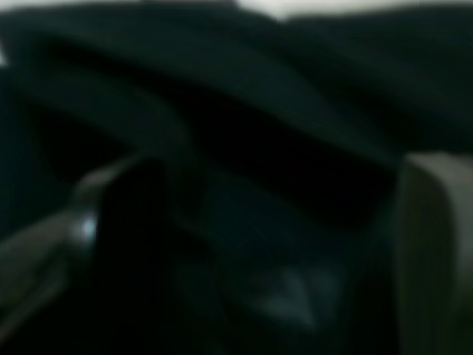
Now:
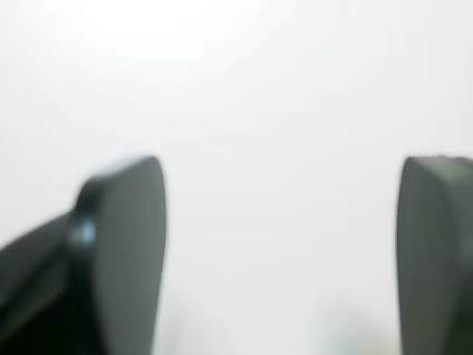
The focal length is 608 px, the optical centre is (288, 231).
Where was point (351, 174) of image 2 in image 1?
out of view
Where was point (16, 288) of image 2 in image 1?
on the gripper
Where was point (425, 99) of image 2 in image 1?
out of view
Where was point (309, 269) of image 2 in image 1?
out of view
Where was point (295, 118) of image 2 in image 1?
out of view
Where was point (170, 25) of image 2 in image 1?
out of view
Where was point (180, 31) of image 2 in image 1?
out of view
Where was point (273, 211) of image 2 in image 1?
out of view
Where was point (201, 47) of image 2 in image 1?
out of view
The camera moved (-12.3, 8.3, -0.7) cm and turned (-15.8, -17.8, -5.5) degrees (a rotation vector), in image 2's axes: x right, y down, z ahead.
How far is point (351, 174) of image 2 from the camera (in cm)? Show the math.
In image 1: out of view, so can't triangulate
Depth ≈ 18.3 cm
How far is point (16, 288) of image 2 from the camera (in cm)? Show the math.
In image 1: it moves with the camera, so can't triangulate
Depth ≈ 7.8 cm
